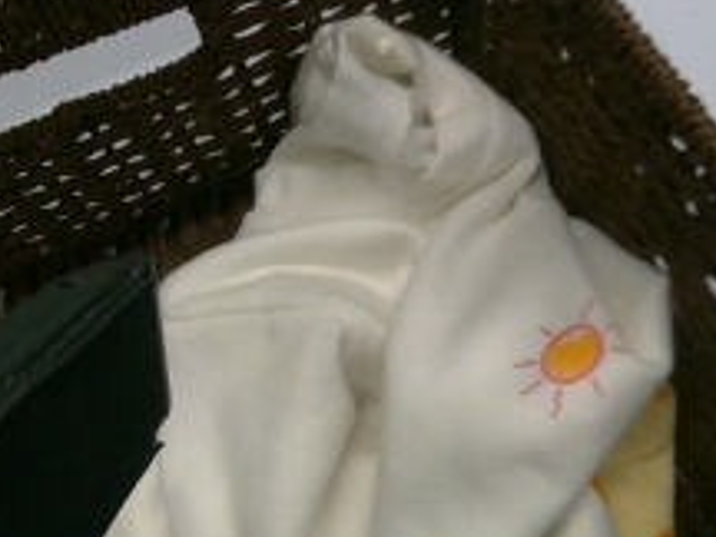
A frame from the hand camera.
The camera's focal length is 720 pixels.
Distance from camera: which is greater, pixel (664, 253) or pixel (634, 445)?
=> pixel (634, 445)
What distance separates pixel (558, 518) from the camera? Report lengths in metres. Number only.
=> 0.168
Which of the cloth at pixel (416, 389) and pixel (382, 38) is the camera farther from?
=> pixel (382, 38)
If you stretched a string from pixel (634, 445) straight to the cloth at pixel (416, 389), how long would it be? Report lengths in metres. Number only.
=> 0.079
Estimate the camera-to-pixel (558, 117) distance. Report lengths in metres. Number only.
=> 0.197
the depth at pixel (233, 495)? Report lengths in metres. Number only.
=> 0.186
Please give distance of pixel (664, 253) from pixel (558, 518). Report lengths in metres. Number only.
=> 0.068
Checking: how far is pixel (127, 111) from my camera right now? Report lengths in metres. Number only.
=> 0.224
